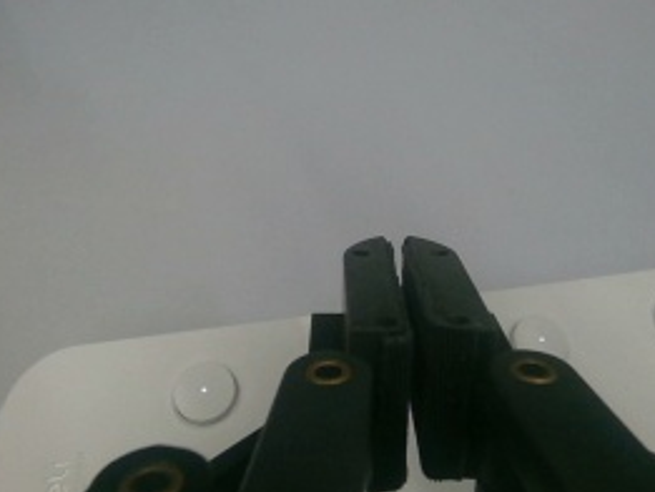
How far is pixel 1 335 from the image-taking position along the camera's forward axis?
0.551 feet

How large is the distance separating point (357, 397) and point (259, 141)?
0.166 metres

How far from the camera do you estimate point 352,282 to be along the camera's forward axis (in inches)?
3.44

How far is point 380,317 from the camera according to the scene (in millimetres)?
77

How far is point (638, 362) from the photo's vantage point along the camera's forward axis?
0.138 m

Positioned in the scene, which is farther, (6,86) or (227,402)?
(6,86)

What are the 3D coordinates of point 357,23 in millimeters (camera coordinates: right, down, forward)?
(14, -105, 258)

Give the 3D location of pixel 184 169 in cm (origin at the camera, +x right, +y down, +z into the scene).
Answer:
(-5.4, -2.9, 20.6)

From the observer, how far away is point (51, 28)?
0.807 feet

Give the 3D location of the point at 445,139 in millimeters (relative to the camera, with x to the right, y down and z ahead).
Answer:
(48, -43, 221)

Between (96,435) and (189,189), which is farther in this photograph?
(189,189)

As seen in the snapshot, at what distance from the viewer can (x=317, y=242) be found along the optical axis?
0.191 m

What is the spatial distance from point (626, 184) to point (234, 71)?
16.8 cm

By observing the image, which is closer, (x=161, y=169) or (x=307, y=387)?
(x=307, y=387)

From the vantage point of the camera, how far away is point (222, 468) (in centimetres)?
6.2

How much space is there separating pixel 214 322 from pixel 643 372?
12.2 centimetres

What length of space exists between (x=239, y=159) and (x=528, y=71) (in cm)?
13.7

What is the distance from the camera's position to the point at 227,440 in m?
0.123

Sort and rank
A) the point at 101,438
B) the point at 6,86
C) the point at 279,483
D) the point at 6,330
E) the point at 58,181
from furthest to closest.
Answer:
the point at 6,86
the point at 58,181
the point at 6,330
the point at 101,438
the point at 279,483

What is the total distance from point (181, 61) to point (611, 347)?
20.0cm

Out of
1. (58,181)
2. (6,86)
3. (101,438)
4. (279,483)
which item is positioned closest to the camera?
(279,483)

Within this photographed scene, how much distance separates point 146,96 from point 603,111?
0.638ft

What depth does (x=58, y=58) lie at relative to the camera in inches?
9.28
